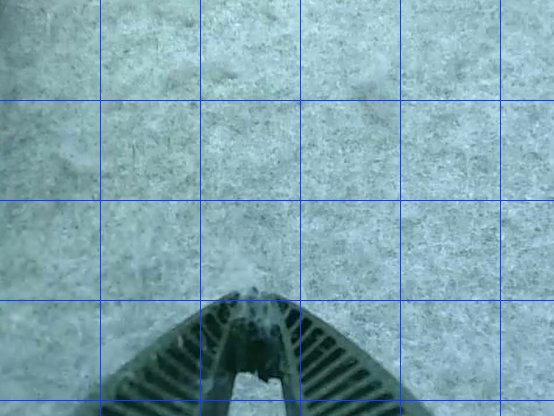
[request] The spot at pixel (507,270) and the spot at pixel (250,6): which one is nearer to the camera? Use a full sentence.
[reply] Between the spot at pixel (507,270) and the spot at pixel (250,6), the lens is nearest to the spot at pixel (507,270).
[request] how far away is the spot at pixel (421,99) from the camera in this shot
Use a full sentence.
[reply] In this image, the depth of the spot at pixel (421,99) is roughly 19.9cm.
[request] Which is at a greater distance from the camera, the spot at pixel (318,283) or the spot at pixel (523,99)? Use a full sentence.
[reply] Comparing the spot at pixel (523,99) and the spot at pixel (318,283), the more distant object is the spot at pixel (523,99).
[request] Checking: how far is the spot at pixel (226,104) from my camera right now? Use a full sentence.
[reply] The spot at pixel (226,104) appears at a camera distance of 19.3cm.
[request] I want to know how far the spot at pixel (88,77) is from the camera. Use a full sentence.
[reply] The estimated depth of the spot at pixel (88,77) from the camera is 19.3cm.
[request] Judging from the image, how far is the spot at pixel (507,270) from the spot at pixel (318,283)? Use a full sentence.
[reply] Measured point to point, the spot at pixel (507,270) and the spot at pixel (318,283) are 6.4cm apart.
